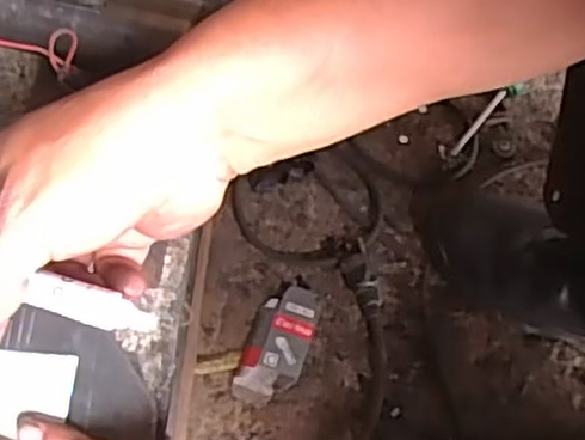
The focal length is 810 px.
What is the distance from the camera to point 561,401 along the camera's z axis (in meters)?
0.709

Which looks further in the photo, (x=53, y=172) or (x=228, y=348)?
(x=228, y=348)

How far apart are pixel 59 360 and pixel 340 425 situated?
14.15 inches

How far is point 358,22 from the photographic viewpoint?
0.297 metres

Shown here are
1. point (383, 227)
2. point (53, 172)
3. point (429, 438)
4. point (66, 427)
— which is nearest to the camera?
point (53, 172)

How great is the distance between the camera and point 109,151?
0.974 ft

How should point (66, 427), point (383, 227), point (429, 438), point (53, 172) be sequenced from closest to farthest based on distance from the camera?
1. point (53, 172)
2. point (66, 427)
3. point (429, 438)
4. point (383, 227)

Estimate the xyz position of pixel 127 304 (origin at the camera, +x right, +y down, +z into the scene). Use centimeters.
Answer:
(-6.6, 3.4, 32.0)

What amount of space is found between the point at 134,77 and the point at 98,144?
2.9 centimetres

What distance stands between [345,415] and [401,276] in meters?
0.136

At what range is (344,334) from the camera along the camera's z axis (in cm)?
72.9

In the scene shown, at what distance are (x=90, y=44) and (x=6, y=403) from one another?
0.589 feet

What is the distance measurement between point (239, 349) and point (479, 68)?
1.510 feet

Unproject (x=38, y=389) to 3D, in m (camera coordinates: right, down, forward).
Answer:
(-0.122, 0.081, 0.386)

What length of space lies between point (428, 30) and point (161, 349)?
0.690ft

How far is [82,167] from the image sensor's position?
295mm

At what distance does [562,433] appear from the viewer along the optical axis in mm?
699

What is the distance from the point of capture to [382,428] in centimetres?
69.0

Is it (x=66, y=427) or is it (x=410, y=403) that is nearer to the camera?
(x=66, y=427)

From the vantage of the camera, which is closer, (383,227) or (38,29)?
(38,29)

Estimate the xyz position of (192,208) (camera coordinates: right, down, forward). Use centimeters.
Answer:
(-4.1, -0.5, 32.7)

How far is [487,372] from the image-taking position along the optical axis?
71.8 centimetres

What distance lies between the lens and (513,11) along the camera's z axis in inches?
12.02
